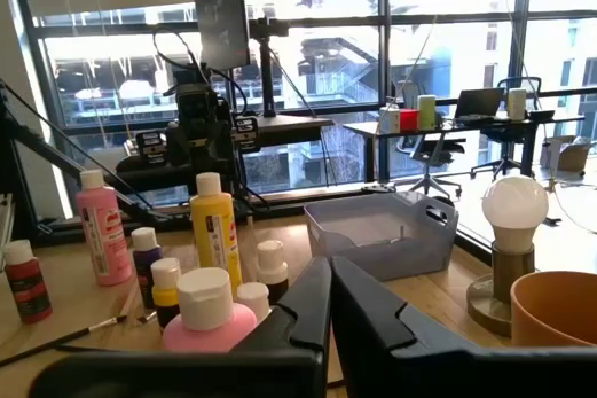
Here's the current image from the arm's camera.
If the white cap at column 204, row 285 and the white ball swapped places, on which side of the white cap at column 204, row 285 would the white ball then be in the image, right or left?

left

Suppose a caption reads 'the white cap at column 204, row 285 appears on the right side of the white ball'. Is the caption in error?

yes

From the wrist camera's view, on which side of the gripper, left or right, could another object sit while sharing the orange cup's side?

right

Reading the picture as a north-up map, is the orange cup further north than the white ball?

no

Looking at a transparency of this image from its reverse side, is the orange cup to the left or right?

left

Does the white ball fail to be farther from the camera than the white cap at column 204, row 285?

no

